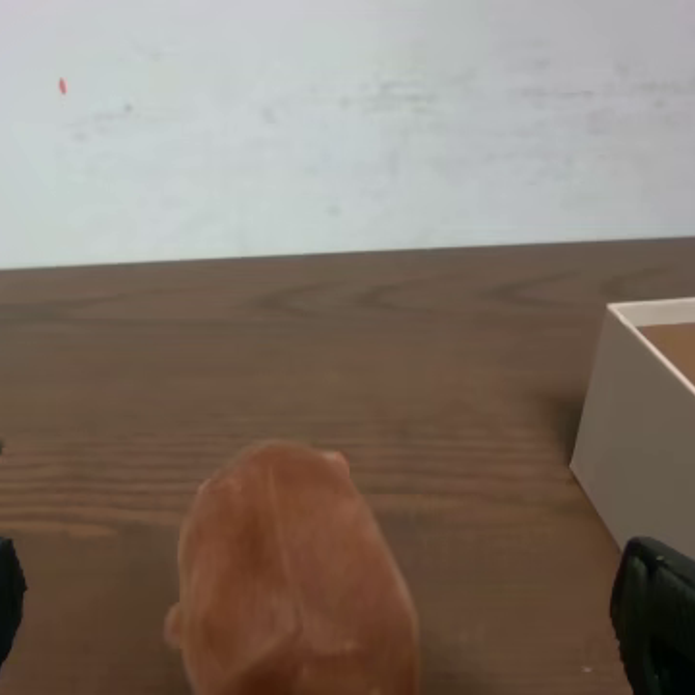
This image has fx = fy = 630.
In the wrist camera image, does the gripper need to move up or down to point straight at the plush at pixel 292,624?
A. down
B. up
A. down
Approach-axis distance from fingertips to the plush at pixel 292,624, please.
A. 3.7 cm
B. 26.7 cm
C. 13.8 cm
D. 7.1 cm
D. 7.1 cm
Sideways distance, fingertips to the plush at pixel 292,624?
0.4 cm left
